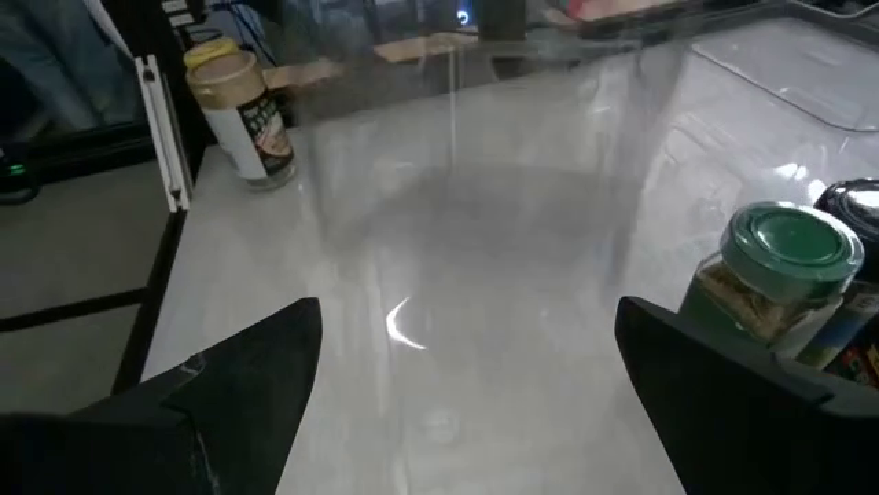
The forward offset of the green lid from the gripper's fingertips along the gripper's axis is 0.066 m.
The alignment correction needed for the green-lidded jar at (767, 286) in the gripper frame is 0.122 m to the right and 0.021 m down.
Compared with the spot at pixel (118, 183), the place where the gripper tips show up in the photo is lower.
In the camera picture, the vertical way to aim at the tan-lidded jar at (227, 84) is up.
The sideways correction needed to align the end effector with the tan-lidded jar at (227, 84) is 0.181 m to the left.
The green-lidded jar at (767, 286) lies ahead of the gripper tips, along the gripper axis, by 0.065 m.
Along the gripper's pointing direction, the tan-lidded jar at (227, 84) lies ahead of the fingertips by 0.288 m.
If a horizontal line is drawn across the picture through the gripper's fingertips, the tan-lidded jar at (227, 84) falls above it.
